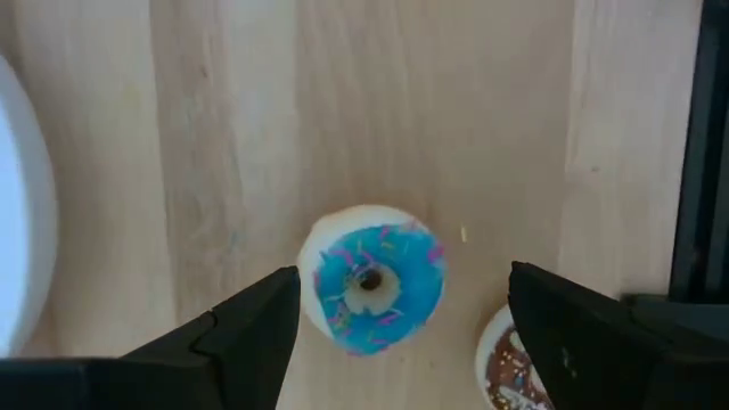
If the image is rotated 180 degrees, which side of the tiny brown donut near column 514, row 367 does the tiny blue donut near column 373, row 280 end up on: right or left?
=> right
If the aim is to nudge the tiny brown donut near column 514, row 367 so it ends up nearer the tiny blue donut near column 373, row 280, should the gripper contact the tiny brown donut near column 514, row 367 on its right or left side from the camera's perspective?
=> right
